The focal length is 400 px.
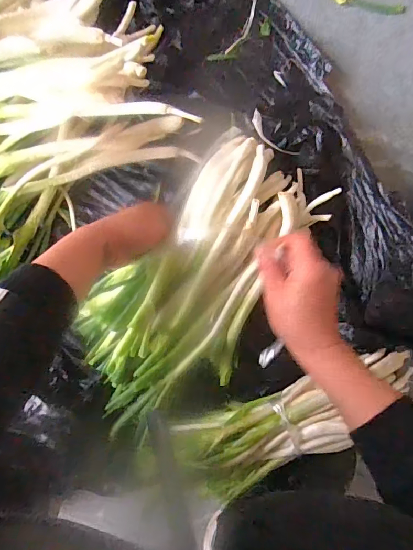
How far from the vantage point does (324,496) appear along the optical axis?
1.744 feet

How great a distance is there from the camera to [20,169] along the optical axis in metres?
0.505

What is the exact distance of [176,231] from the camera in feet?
1.595

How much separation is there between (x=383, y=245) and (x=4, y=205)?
479 millimetres

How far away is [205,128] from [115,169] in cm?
13.3

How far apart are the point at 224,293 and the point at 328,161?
21.7cm

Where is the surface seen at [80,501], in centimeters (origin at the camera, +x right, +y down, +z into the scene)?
(-20.8, 37.3, 65.7)

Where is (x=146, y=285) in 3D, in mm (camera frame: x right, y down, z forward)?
(-74, 13, 493)

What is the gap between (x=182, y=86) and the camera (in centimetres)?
52.8

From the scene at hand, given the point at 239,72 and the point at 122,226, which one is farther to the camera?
the point at 239,72

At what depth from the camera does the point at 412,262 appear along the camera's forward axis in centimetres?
46.1

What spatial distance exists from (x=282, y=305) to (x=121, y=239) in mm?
188

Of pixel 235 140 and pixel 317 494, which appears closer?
pixel 235 140

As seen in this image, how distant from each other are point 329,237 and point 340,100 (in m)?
0.173

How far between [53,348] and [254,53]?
0.485 metres

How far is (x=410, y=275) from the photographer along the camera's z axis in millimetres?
464

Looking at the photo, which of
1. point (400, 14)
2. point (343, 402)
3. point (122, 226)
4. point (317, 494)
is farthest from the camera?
point (317, 494)

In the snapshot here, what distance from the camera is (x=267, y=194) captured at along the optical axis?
1.715ft

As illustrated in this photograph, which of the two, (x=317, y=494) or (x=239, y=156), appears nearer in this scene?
(x=239, y=156)

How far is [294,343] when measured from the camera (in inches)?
15.52

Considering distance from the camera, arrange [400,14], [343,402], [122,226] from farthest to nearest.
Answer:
[400,14] → [122,226] → [343,402]

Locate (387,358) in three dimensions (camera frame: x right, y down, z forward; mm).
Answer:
(230, 106, 509)

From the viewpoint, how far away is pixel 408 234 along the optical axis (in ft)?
1.508
